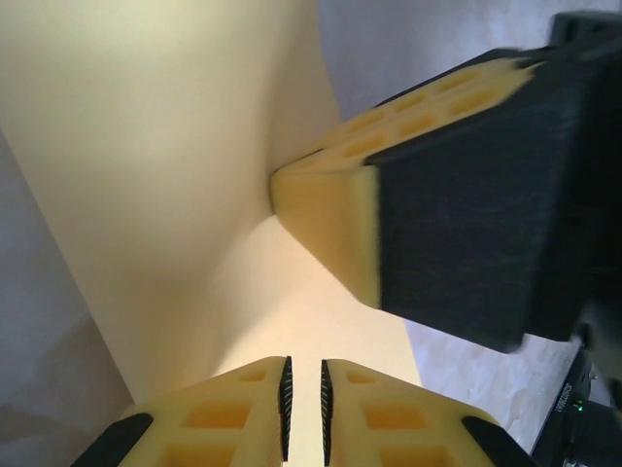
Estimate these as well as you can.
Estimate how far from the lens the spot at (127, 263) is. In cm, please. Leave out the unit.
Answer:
8.3
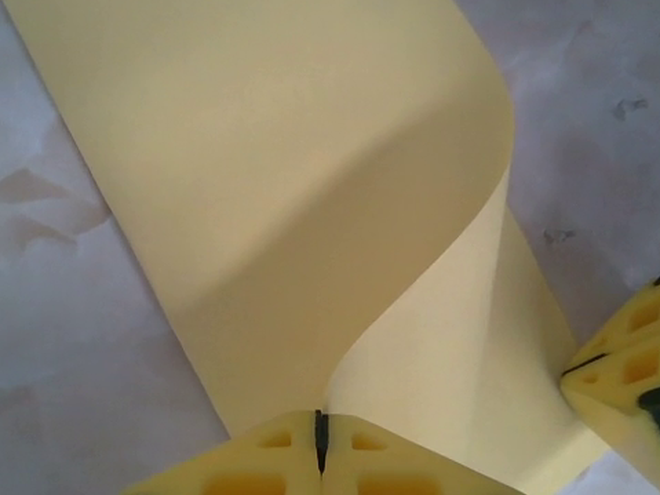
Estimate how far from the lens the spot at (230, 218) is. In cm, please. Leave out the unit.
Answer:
13.4
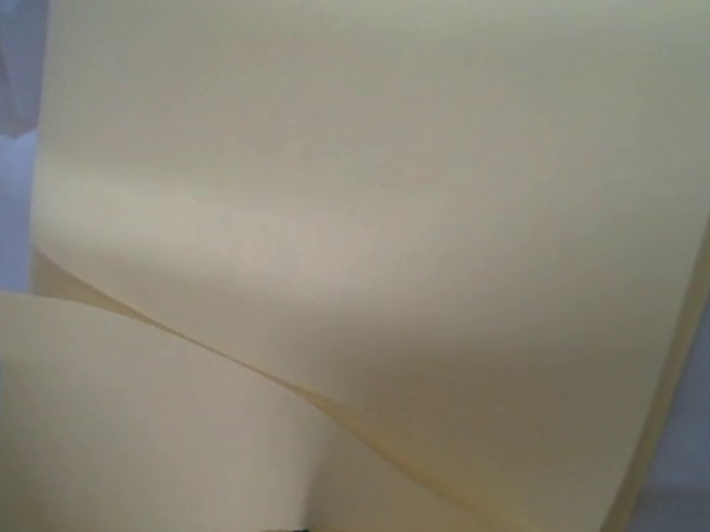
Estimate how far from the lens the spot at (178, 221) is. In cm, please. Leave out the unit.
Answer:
10.3
